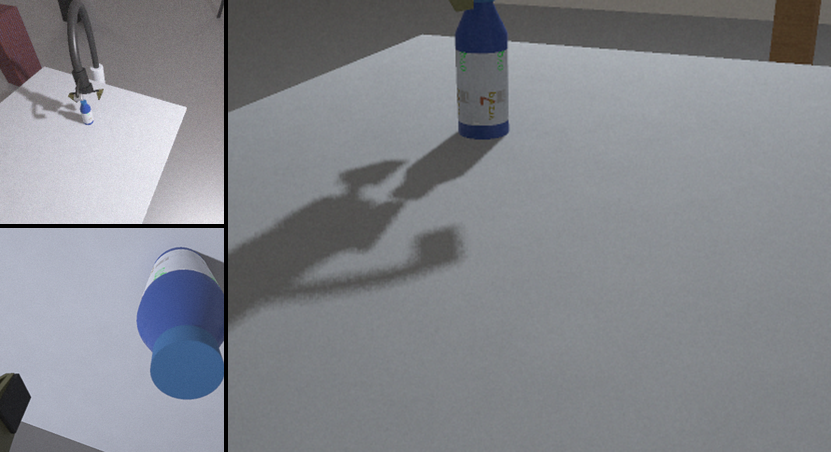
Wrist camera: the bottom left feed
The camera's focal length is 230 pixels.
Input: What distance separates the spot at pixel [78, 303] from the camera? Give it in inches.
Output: 10.1
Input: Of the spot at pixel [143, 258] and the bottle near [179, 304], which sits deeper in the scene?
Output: spot at pixel [143, 258]
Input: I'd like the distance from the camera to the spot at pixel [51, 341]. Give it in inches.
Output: 11.5
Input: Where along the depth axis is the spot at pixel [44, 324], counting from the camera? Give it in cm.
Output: 28.2
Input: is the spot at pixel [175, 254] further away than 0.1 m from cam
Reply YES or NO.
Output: YES.
